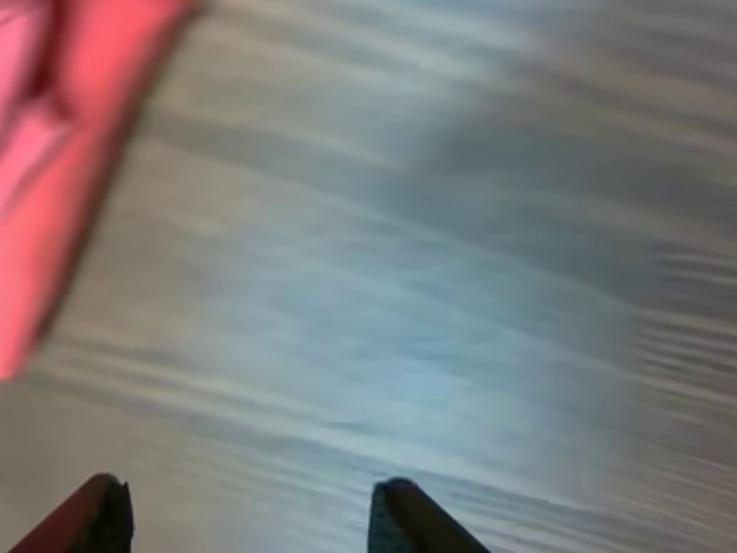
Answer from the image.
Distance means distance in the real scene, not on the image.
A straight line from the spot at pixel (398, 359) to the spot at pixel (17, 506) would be 22 centimetres long.
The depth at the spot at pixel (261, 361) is 23 centimetres.
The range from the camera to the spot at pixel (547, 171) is 18 centimetres.
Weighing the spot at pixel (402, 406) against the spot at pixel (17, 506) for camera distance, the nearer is the spot at pixel (402, 406).
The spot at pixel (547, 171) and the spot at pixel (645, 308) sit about 5 centimetres from each other.
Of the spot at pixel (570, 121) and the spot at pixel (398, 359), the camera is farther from the spot at pixel (398, 359).
